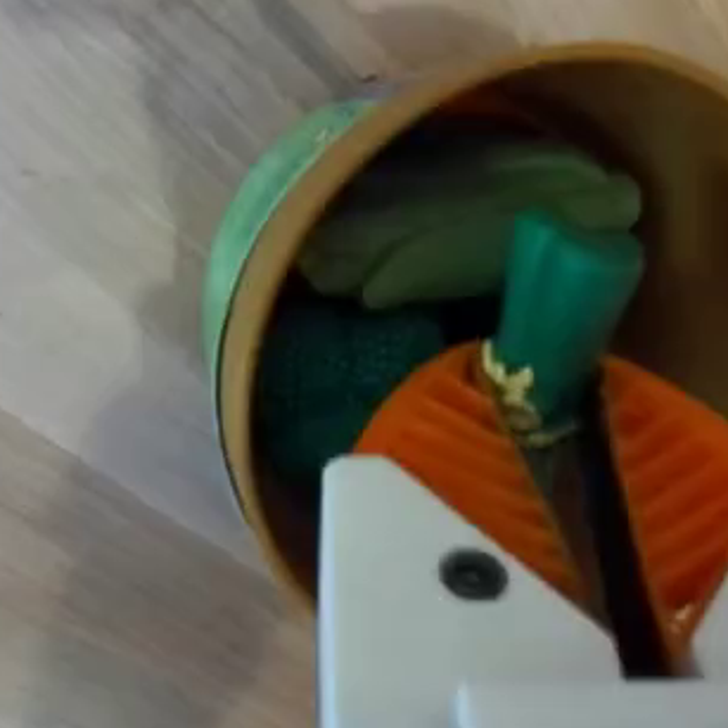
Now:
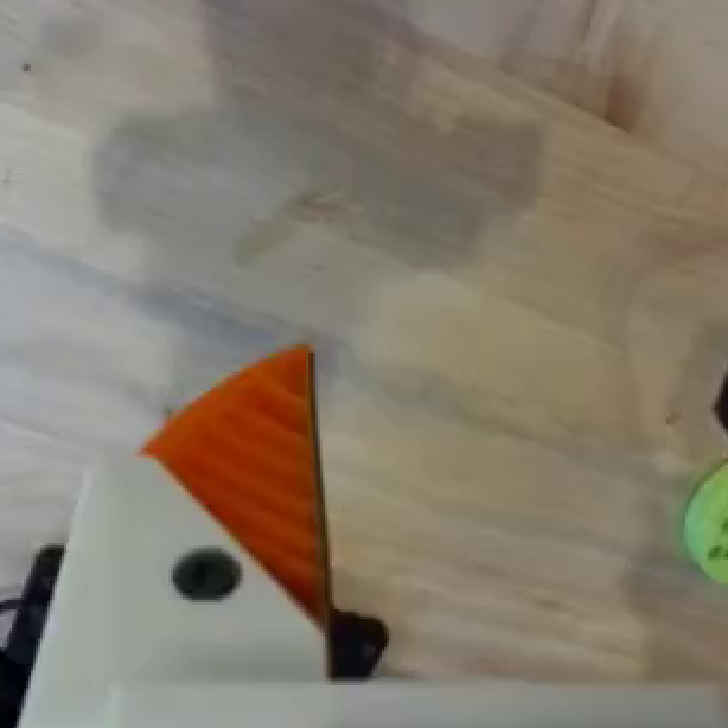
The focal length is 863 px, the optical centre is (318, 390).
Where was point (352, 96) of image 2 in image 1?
[216, 671]
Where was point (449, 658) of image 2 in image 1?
out of view
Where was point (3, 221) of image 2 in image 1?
out of view
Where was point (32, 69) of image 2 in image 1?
out of view
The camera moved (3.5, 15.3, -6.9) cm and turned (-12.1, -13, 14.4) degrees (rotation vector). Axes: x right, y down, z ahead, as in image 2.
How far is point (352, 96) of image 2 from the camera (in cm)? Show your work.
Same point in image 1: (216, 671)
Lens distortion: small
Corrected for the turn = (216, 671) rotated by (12.1, 13, -14.4) degrees = (460, 474)
Parallax in y = 474 - 96 = 378 px
Pixels from centre = 474 - 390 = 84 px
Depth = (focal length × move down - pixels from centre × move ahead) / parallax = (863 × 15.3 - 84 × (-6.9)) / 378 = (13203.9 - (-579.6)) / 378 = 13783.5 / 378 = 36.5 cm
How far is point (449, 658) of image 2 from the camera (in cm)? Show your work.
Same point in image 1: out of view, so can't triangulate
Depth by eye ≈ 49.8 cm
